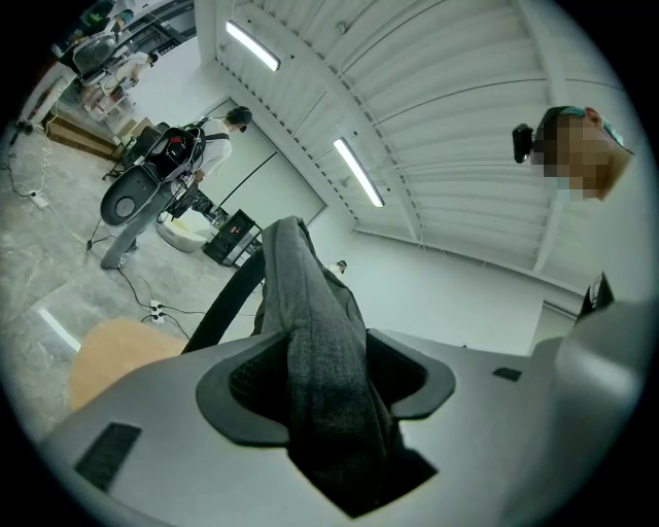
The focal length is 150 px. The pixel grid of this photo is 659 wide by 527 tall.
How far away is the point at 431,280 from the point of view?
1.98 meters

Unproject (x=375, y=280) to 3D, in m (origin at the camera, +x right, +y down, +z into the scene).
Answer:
(0.799, 0.344, 2.568)

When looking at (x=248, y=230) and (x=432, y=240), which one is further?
(x=248, y=230)

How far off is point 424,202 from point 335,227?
205.8 centimetres

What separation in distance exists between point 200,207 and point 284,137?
205.7 centimetres

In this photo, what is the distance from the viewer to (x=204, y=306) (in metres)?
1.29

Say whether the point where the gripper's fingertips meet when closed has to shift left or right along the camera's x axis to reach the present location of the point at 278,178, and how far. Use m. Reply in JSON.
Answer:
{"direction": "left", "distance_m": 1.013}

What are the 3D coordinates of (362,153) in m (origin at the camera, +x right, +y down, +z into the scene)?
(0.476, -1.473, 1.870)

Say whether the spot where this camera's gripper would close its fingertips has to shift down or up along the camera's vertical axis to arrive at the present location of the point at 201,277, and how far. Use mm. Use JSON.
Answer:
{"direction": "down", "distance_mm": 159}

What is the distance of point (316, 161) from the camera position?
2.74m

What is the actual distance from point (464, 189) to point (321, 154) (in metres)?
2.30

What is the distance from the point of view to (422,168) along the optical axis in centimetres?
143.5

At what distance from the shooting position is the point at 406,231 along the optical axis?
256.4 centimetres

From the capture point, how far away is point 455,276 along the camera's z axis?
178.5cm

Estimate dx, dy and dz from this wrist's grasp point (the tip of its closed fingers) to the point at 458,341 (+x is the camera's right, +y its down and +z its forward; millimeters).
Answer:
(1524, 901, 1274)

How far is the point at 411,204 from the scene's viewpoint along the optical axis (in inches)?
78.33

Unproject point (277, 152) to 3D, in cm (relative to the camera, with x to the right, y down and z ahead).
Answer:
(-101.8, -215.4, 265.6)

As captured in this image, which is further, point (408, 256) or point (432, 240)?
point (408, 256)

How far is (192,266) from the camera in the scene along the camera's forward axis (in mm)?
1600

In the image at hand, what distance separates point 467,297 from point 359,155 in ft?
7.88

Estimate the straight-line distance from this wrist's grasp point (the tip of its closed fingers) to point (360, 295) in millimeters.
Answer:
2569

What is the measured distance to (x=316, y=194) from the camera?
3260 mm

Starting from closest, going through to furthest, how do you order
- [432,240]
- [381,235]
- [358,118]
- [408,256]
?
1. [358,118]
2. [432,240]
3. [408,256]
4. [381,235]

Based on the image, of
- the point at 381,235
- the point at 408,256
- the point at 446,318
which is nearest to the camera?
the point at 446,318

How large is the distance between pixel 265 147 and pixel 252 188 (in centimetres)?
87.0

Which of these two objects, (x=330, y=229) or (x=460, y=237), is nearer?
(x=460, y=237)

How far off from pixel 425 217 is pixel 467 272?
3.212ft
